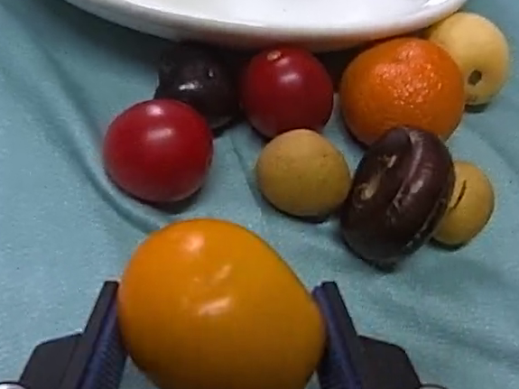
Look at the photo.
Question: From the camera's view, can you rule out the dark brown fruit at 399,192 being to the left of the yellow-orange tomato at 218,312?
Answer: yes

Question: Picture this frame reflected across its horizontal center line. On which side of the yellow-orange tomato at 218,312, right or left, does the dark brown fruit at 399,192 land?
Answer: right

